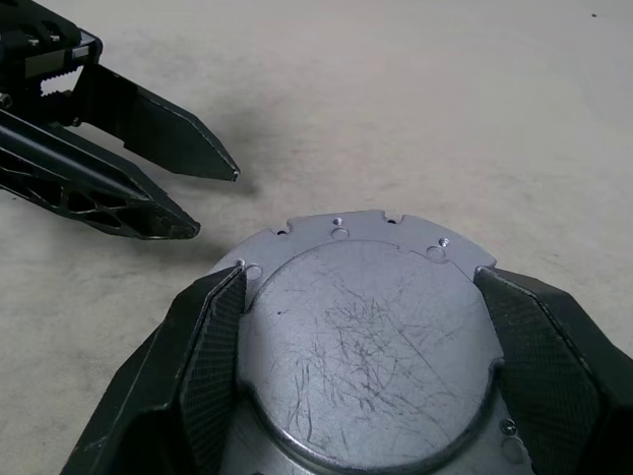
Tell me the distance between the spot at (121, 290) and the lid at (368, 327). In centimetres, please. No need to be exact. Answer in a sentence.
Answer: The straight-line distance between the spot at (121, 290) and the lid at (368, 327) is 9 centimetres.
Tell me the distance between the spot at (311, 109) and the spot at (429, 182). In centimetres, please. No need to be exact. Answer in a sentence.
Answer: The straight-line distance between the spot at (311, 109) and the spot at (429, 182) is 8 centimetres.
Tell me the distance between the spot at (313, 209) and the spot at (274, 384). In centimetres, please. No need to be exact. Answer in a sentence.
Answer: The straight-line distance between the spot at (313, 209) and the spot at (274, 384) is 10 centimetres.
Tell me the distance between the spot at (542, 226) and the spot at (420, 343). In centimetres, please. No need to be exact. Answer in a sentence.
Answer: The straight-line distance between the spot at (542, 226) and the spot at (420, 343) is 10 centimetres.
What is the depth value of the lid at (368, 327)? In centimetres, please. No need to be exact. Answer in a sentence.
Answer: The camera sees the lid at (368, 327) at a depth of 9 centimetres.
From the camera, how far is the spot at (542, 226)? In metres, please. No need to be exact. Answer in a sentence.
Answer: The camera sees the spot at (542, 226) at a depth of 0.16 metres.
